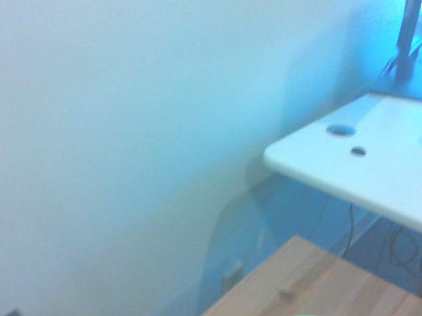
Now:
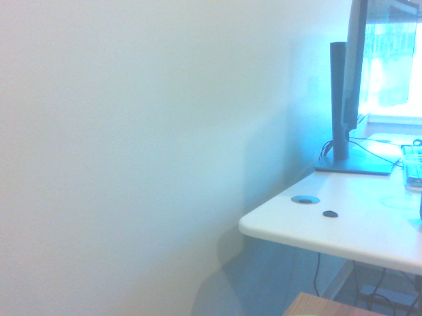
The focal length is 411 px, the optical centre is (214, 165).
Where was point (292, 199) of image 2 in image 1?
[328, 128]
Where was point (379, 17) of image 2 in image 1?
out of view
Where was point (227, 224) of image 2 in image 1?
[258, 148]
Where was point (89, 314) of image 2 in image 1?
[113, 227]
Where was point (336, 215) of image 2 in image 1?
[364, 153]
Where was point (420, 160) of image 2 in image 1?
out of view
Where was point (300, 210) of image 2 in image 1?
[329, 143]
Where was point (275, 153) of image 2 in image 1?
[323, 74]
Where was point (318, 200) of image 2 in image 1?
[354, 132]
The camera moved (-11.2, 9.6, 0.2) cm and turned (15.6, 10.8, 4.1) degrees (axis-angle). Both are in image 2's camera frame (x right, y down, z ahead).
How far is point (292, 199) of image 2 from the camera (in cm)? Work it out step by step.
In image 1: (328, 128)
Lens distortion: small
Corrected for the turn = (328, 128) rotated by (-15.6, -10.8, -4.1) degrees = (249, 235)
Shift in x = 249 - 292 = -43 px
Pixels from centre = 249 - 214 = 35 px
Depth = (focal length * move right - pixels from centre * move ahead) / shift = (411 * (-11.2) - 35 * 0.2) / (-43) = (-4603.2 - 7) / (-43) = -4610.2 / (-43) = 107.2 cm
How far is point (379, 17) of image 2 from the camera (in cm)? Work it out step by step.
In image 1: out of view, so can't triangulate
Depth ≈ 104.6 cm
